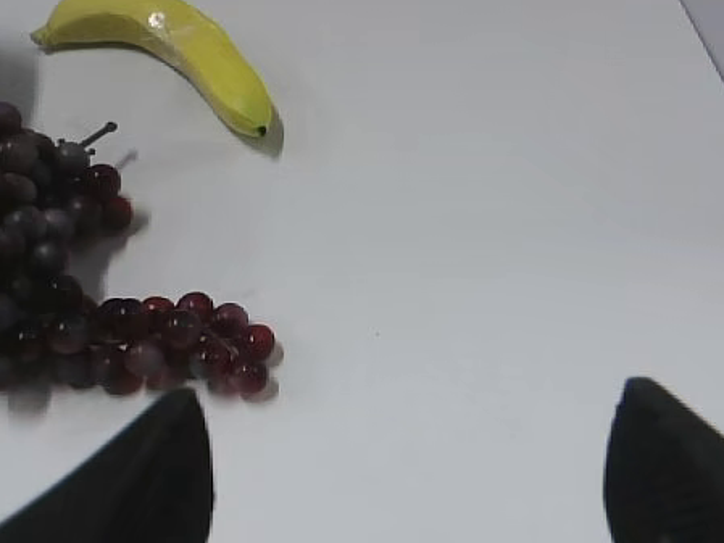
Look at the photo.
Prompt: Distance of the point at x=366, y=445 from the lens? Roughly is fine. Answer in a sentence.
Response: The z-distance from the camera to the point at x=366, y=445 is 35 centimeters.

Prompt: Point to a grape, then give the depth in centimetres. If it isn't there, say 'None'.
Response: x=50, y=273, 37 centimeters

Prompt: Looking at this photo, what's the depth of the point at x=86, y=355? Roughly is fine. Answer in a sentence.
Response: The distance from the camera to the point at x=86, y=355 is 36 centimeters.

